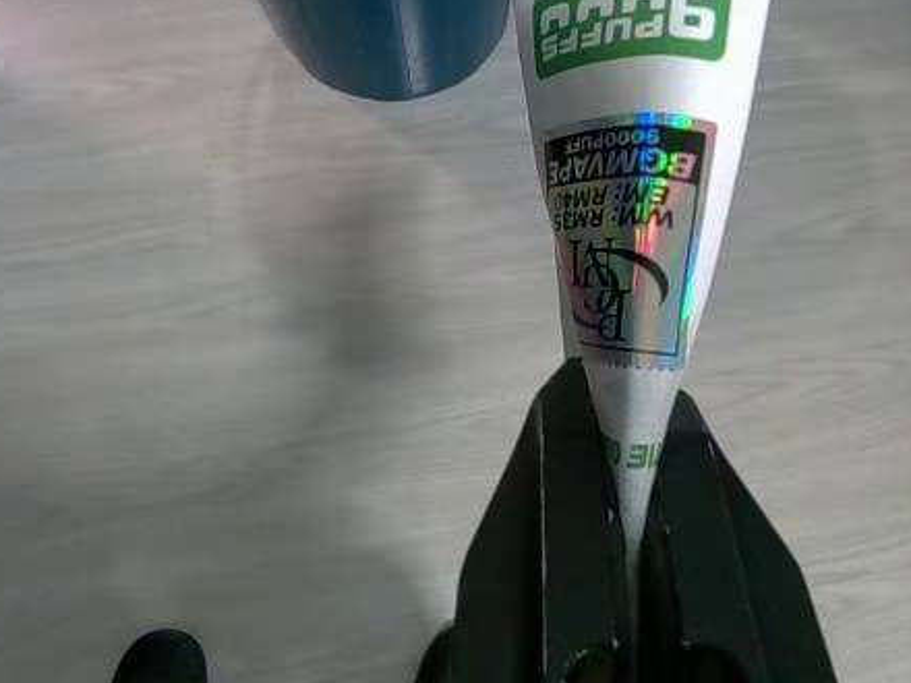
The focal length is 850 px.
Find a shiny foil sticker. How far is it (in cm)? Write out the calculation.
Pixel: (624, 176)
Opposite edges: (600, 359), (632, 115)
Span in the image = √((632 − 600)² + (359 − 115)²) = 246 px
Real span ≈ 2.1 cm
Depth = focal length × real span ÷ span in the image = 850 × 2.1 ÷ 246 = 7.3 cm
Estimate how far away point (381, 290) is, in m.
0.738
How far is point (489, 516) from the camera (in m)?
0.074
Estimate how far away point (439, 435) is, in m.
0.707
